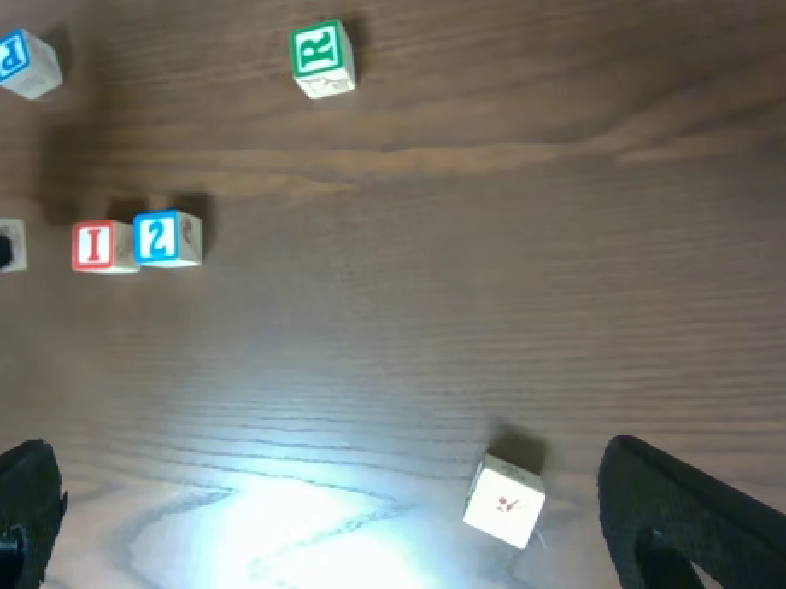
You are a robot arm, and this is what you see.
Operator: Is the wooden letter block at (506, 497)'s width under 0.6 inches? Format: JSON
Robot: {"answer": false}
